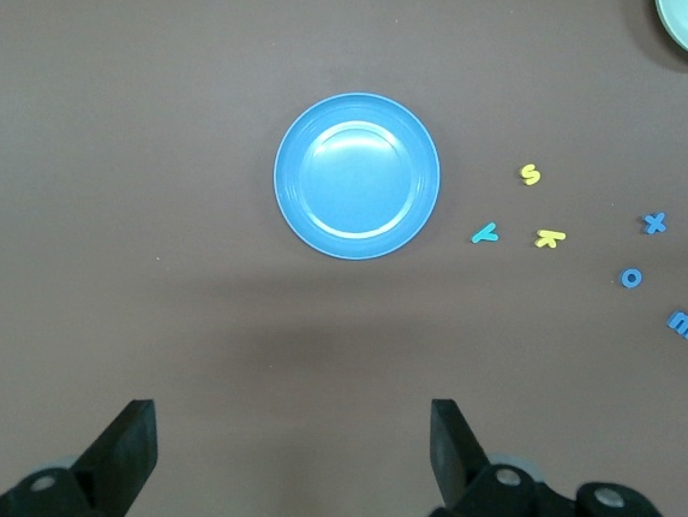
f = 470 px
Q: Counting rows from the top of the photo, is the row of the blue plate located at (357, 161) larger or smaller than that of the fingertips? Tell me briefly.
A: The row number is smaller for the blue plate located at (357, 161).
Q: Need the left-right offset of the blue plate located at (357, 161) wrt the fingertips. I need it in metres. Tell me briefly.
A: Should be 0.050 meters to the right.
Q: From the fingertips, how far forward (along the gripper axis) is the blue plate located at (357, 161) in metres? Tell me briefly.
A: The blue plate located at (357, 161): 0.418 meters.
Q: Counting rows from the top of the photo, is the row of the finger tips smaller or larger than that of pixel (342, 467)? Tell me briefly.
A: The row number is smaller for the finger tips.
